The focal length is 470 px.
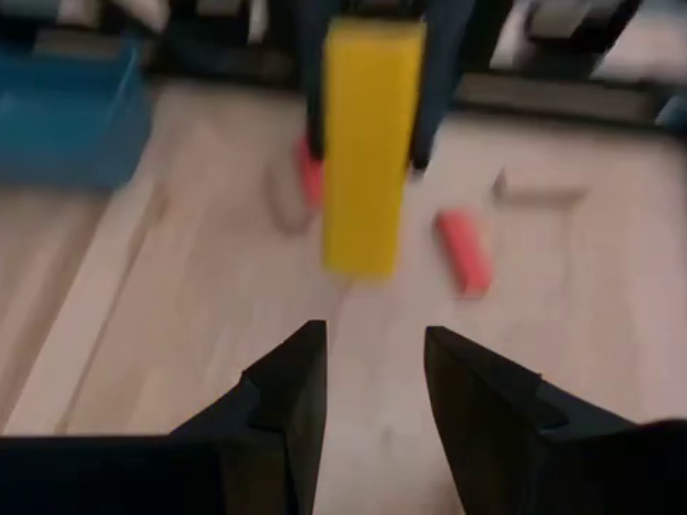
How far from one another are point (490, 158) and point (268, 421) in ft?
1.446

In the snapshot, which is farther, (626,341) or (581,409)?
(626,341)

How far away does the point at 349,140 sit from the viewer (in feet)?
0.446

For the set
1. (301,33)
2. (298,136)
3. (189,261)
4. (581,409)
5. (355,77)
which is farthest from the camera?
(298,136)

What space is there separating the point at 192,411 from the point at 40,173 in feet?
0.807

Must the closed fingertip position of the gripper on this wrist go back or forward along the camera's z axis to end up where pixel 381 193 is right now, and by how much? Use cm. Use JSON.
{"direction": "forward", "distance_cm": 3.4}

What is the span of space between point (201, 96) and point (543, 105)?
0.355m

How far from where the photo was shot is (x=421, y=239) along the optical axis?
0.415 m

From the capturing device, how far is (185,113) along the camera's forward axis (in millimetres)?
486

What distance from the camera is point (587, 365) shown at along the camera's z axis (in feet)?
1.196

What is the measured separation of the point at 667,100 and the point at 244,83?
1.405 ft

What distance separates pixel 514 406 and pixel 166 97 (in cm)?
51.7

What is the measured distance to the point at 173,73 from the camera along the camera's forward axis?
50.7cm

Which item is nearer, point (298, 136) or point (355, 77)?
point (355, 77)

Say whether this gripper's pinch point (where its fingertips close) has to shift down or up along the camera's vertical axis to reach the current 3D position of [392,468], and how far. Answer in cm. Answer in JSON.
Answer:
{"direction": "down", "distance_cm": 13.1}

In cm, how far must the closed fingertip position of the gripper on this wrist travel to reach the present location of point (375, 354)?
26.5

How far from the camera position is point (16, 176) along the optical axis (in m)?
0.408

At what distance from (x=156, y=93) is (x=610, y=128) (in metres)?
0.474

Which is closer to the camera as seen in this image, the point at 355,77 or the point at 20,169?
the point at 355,77

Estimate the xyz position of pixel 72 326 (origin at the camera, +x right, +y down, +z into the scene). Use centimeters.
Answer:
(-22.5, 5.8, 37.7)

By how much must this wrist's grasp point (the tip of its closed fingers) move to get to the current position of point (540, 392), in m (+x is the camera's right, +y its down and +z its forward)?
(0.022, 0.001, -0.038)

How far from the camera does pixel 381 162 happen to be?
0.452 ft

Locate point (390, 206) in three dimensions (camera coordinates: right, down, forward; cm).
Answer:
(1.4, -1.6, 14.5)

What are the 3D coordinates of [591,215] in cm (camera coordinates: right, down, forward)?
(22.5, -3.8, 42.7)

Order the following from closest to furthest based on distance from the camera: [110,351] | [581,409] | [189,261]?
[581,409]
[110,351]
[189,261]

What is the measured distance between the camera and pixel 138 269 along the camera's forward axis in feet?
1.318

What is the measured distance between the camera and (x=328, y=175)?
143 mm
